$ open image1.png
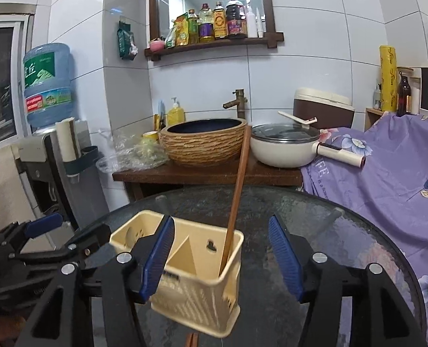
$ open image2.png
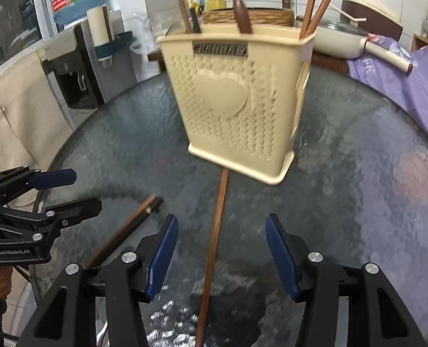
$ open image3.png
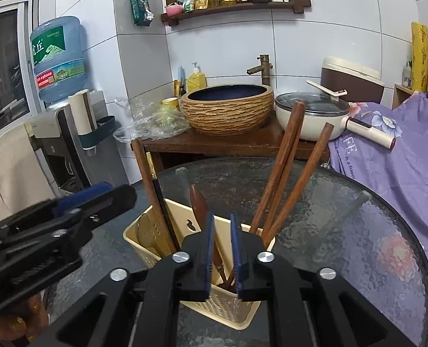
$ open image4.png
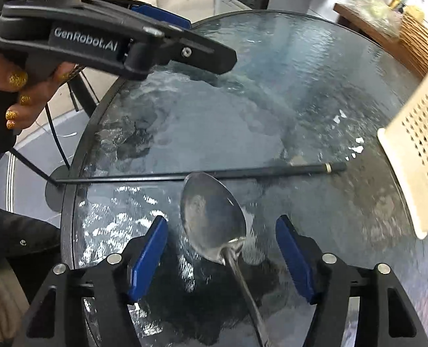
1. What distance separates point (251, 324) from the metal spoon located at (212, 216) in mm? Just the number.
75
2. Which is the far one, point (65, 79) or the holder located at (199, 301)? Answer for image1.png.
point (65, 79)
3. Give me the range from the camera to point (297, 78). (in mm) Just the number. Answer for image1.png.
937
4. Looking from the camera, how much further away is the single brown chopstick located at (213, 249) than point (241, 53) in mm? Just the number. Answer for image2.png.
51
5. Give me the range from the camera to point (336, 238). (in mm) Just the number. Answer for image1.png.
366
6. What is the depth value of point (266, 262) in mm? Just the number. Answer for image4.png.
116
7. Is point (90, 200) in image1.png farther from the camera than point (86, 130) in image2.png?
yes
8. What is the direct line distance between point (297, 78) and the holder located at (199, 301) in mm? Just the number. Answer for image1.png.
1091
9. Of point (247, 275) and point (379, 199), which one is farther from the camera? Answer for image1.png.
point (379, 199)
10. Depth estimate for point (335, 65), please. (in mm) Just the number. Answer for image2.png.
508
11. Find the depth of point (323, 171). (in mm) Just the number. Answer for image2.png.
230
